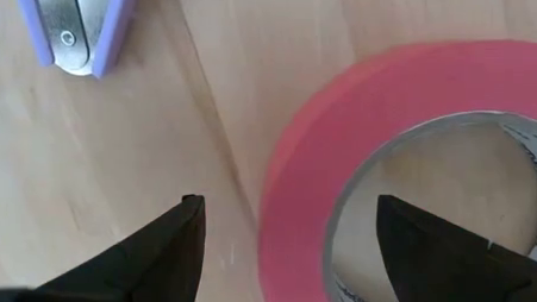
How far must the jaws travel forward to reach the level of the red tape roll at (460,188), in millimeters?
23 mm
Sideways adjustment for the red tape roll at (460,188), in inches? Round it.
Right by 2 in
